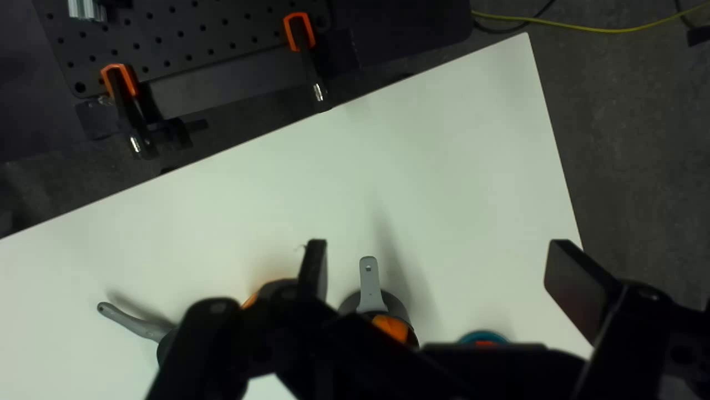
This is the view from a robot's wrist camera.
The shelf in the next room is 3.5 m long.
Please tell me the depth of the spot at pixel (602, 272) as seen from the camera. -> 13.0 cm.
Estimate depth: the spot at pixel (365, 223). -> 57.1 cm.
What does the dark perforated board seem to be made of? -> Metal, by the look of it
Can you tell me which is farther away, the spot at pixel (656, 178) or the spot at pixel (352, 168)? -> The spot at pixel (656, 178).
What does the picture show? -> A top-down view of a white table with grey-handled cookware and orange items on it, partly hidden by a black gripper.
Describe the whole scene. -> A white tabletop sits at an angle over a dark grey floor, with dark cookware, orange items and a teal round object near the bottom, partly blocked by black gripper parts. Along the top left is a dark board with rows of holes and two black and orange clamps. A yellow cable and a black one run across the floor at the top right.
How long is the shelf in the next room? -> 3.5 m
